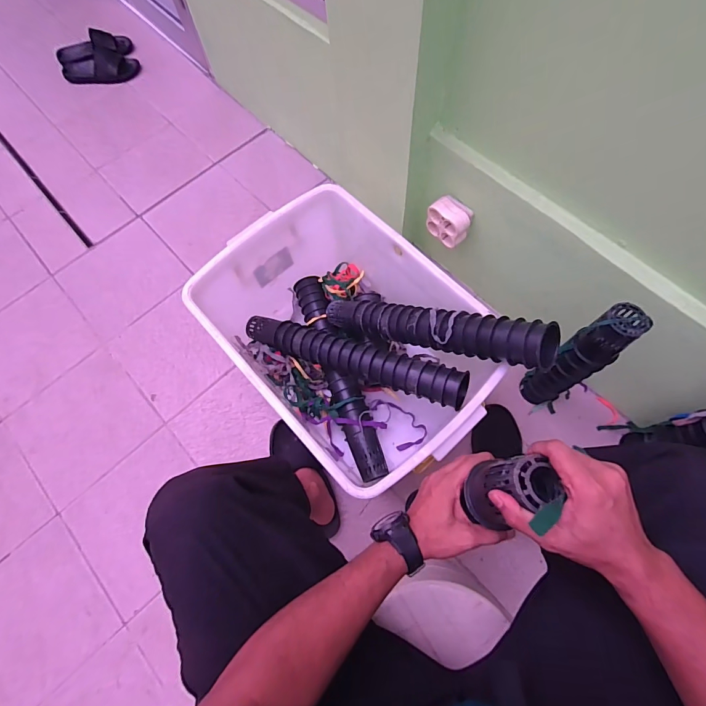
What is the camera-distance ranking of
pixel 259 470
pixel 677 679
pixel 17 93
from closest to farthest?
1. pixel 677 679
2. pixel 259 470
3. pixel 17 93

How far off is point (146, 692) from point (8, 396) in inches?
29.28

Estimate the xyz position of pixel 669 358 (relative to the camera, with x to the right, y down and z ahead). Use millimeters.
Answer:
(651, 12, 773)

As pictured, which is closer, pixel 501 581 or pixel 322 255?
pixel 501 581

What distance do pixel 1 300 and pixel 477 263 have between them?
1.302 meters

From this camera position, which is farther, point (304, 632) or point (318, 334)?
point (318, 334)

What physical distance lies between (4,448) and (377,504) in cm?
87.2

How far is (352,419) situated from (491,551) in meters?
0.413

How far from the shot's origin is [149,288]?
1.081 m

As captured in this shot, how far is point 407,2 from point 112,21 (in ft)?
5.381

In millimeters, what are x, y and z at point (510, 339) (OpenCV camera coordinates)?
(244, -21, 588)

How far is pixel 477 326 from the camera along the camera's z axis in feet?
2.084

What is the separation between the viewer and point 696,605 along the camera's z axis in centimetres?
30.5

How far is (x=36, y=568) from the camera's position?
2.664ft

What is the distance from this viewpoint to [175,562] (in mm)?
393

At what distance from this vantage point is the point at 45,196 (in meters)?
1.265

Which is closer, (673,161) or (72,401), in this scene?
(673,161)

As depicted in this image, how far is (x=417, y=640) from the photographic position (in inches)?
20.34

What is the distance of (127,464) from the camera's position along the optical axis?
91.9 cm

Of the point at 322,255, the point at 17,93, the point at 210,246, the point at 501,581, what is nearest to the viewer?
the point at 501,581

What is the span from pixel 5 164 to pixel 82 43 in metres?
0.595

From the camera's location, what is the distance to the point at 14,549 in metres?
0.847

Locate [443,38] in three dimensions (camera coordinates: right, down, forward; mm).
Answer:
(154, -531, 660)
